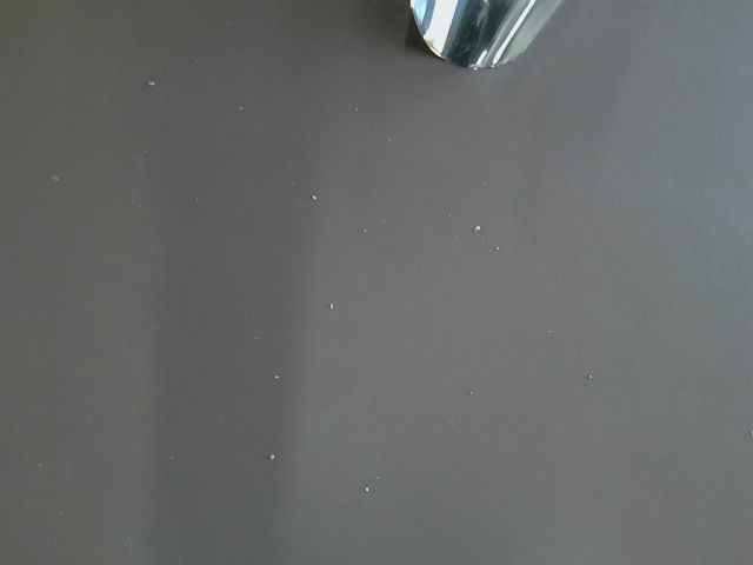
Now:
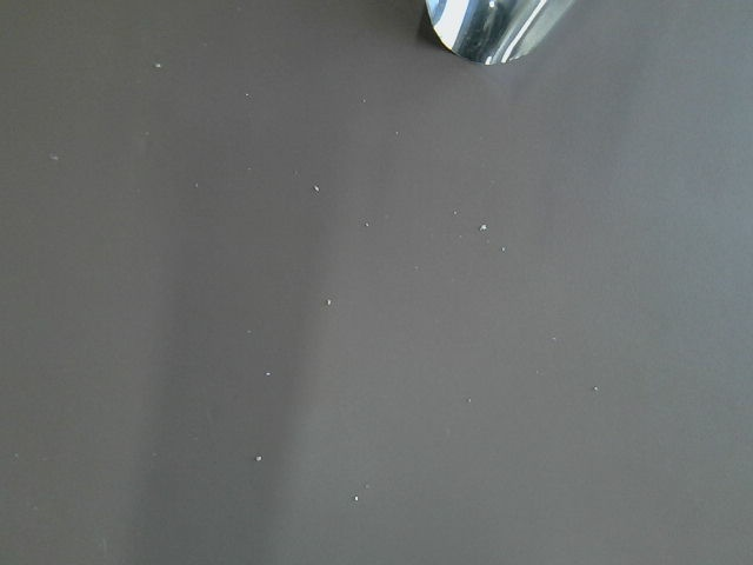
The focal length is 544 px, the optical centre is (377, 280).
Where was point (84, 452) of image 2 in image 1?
[104, 458]
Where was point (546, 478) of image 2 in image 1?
[546, 462]
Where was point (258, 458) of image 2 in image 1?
[271, 456]
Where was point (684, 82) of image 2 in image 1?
[668, 79]
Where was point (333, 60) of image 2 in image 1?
[324, 71]
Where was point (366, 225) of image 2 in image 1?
[364, 231]
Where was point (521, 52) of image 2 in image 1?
[511, 55]
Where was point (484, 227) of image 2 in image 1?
[478, 228]
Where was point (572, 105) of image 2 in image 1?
[560, 105]
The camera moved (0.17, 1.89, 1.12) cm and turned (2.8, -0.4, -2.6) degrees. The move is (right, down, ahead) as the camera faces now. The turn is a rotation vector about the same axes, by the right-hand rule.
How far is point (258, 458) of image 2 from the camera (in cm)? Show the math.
In image 1: (271, 456)
Lens distortion: small
Without the rotation = (271, 456) rotated by (-2.8, 0.4, 2.6) degrees = (265, 481)
Parallax in y = 481 − 458 = 23 px
Pixels from centre = 481 − 280 = 201 px
Depth = (focal length × move down − pixels from centre × move ahead) ÷ parallax = (544 × 1.89 − 201 × 1.12) ÷ 23 = (1028.16 − 225.12) ÷ 23 = 803.04 ÷ 23 = 34.9 cm
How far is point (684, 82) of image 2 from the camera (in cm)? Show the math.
In image 1: (668, 79)
Lens distortion: small
Without the rotation = (668, 79) rotated by (-2.8, 0.4, 2.6) degrees = (676, 121)
Parallax in y = 121 − 82 = 39 px
Pixels from centre = 121 − 280 = -159 px
Depth = (focal length × move down − pixels from centre × move ahead) ÷ parallax = (544 × 1.89 − (-159) × 1.12) ÷ 39 = (1028.16 − (-178.08)) ÷ 39 = 1206.24 ÷ 39 = 30.9 cm
